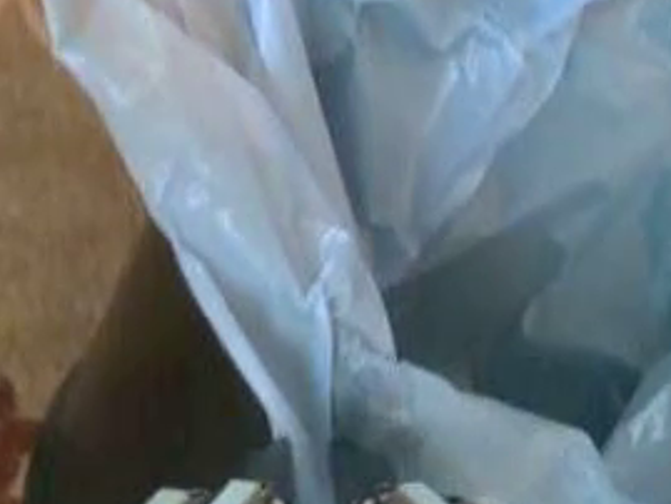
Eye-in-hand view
I need to know if point (530, 440) is closer than 5.1 in to the camera. True or false?
Answer:
False
How far is point (8, 460) from me, looking through this camera, in inches?
Answer:
16.8 in
Check whether the distance from the camera to point (557, 482) is below 21 in. True or false?
Answer:
True
